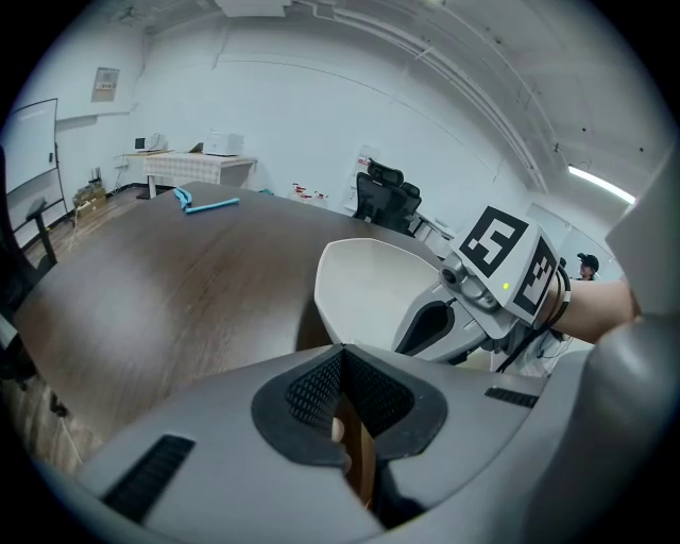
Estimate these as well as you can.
Operator: How far off is the white pan at (367, 282) from whoever took this picture? Roughly is fine. Spell it out.
Robot: thirty-four centimetres
Operator: Which is further off, point (421, 378) or point (278, 347)?
Robot: point (278, 347)
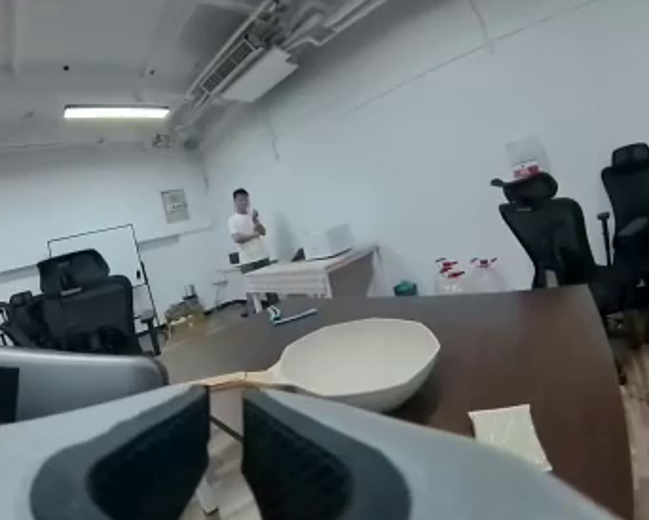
Operator: How far off is point (69, 154) from whoever took this picture? Roughly is fine. Spell it out.
Robot: three hundred five centimetres
Operator: Which is further off, point (323, 291) or the pan at (357, 361)?
Robot: point (323, 291)
